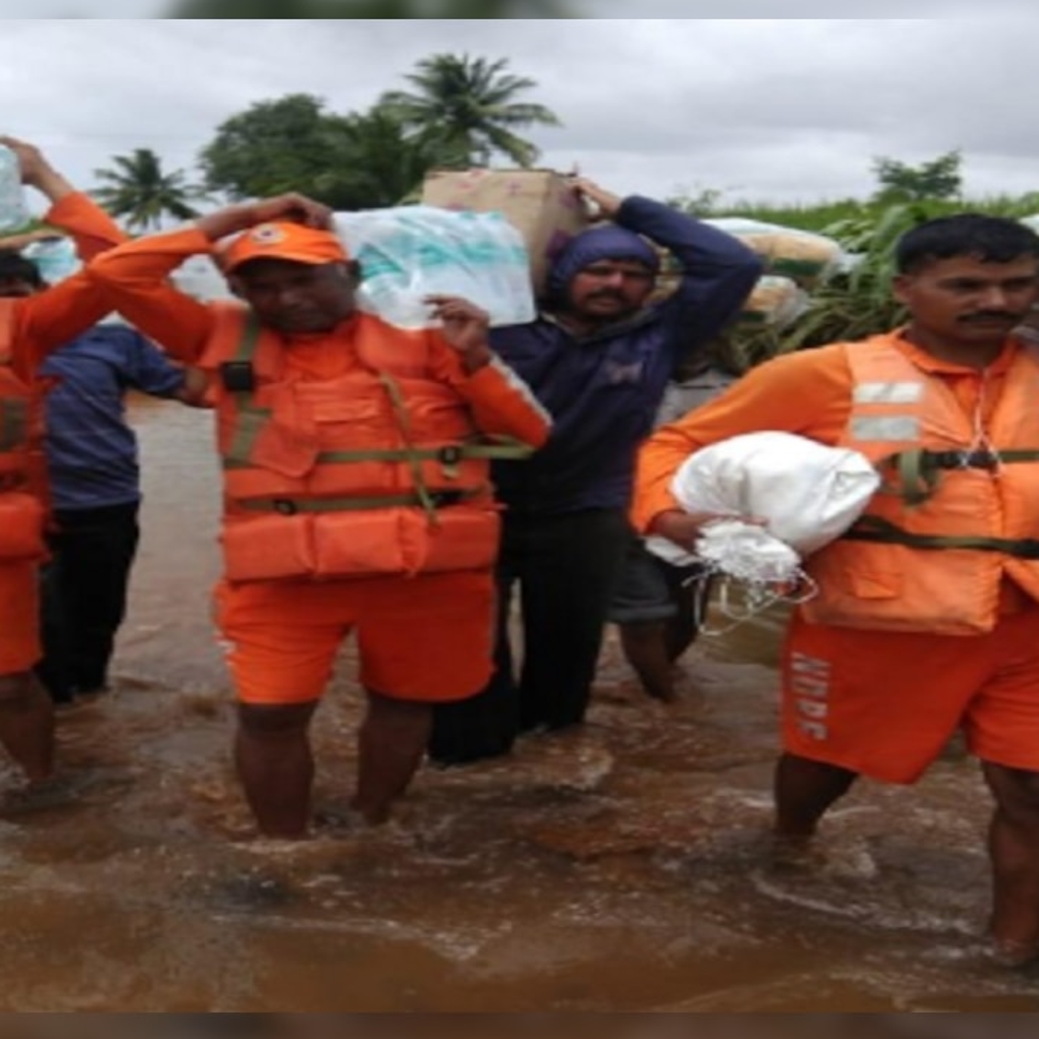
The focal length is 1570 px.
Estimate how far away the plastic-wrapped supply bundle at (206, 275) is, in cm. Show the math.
Edges: (194, 255), (224, 301)
Actual span ≈ 13.4 cm
Span in the image = √((224 − 194)² + (301 − 255)²) = 55 px
Distance = focal length × actual span / span in the image = 1570 × 13.4 / 55 = 382.5 cm
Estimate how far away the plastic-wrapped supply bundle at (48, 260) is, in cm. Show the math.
Edges: (35, 267), (75, 243)
Actual span ≈ 15.9 cm
Span in the image = √((75 − 35)² + (267 − 243)²) = 47 px
Distance = focal length × actual span / span in the image = 1570 × 15.9 / 47 = 531.1 cm
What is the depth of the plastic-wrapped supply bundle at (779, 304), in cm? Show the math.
Edges: (743, 305), (809, 305)
Actual span ≈ 20.9 cm
Span in the image = 809 − 743 = 66 px
Distance = focal length × actual span / span in the image = 1570 × 20.9 / 66 = 497.2 cm
